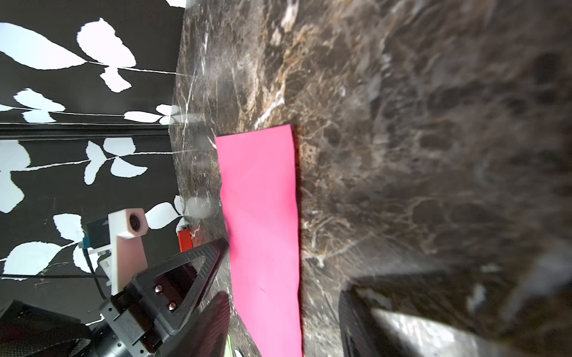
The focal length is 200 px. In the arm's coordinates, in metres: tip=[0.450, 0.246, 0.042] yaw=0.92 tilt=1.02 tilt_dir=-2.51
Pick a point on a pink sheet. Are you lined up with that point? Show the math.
Pink sheet: pixel (257, 154)
Where the gripper would land if lowered straight down: (324, 277)
Error right in the image ≈ -0.070 m
Error up in the image ≈ 0.057 m
Image right, in the arm's axes = (cos(yaw), sin(yaw)) = (cos(0.92), sin(0.92)) = (0.606, 0.796)
Image up, in the arm's axes = (-sin(yaw), cos(yaw)) = (-0.796, 0.606)
Move = error right × image right + error up × image up = -0.070 × (0.606, 0.796) + 0.057 × (-0.796, 0.606) = (-0.088, -0.021) m
Goal = tip + move = (0.450, 0.246) + (-0.088, -0.021) = (0.362, 0.225) m
Distance to move = √((-0.088)² + (-0.021)²) = 0.090 m
Lined up (within 0.02 m)? 0.090 ≥ 0.02, so no
